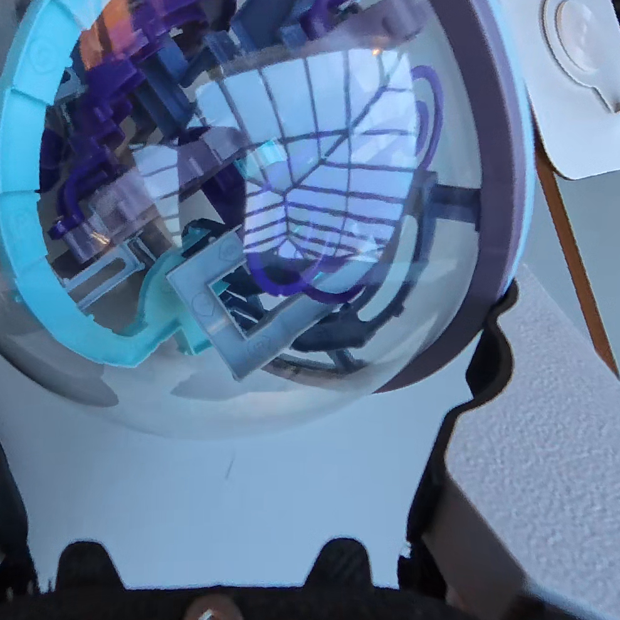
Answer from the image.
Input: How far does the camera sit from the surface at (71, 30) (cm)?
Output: 8.2cm
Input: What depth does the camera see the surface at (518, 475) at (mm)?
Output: 77mm
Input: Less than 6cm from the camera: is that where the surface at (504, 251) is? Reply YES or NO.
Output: NO
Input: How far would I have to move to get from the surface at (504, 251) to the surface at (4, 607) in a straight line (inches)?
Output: 3.8in
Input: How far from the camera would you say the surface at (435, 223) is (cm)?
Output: 9.9cm
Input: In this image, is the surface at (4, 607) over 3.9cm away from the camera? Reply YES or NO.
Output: YES
